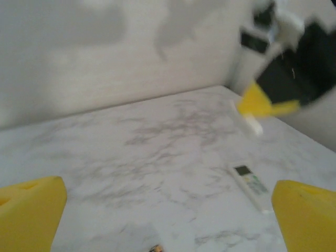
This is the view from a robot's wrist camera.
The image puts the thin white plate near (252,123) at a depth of 23.7cm.
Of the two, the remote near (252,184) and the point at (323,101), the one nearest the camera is the remote near (252,184).
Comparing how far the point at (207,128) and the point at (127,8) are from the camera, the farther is the point at (207,128).
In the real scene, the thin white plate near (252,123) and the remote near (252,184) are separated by 26.7cm, point to point.
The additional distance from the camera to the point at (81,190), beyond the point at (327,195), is 31.5cm.
